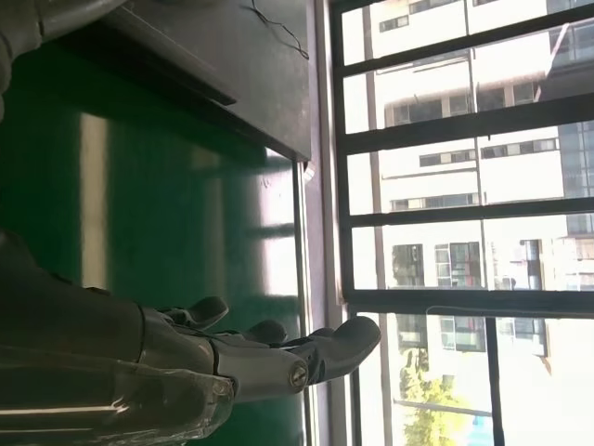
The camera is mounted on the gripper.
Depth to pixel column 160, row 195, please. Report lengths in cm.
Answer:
41.9
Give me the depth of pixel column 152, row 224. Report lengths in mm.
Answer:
407
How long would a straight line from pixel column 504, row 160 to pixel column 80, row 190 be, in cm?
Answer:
170.7
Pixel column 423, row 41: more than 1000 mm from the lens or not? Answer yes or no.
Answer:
yes
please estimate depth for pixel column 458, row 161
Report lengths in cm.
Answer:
175.3
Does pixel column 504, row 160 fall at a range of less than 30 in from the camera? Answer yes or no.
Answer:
no
